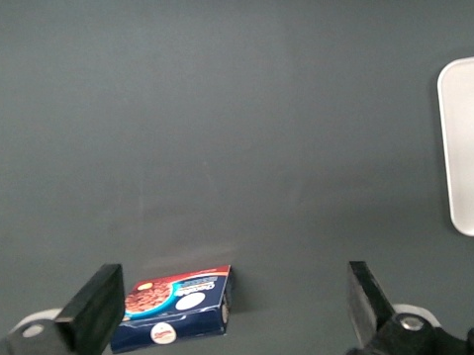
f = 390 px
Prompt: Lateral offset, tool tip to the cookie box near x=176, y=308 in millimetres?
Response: left 80

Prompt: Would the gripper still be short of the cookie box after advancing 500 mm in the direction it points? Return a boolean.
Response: False

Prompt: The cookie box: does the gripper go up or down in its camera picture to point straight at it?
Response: down

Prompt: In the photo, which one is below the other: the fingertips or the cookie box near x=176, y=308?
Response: The cookie box near x=176, y=308

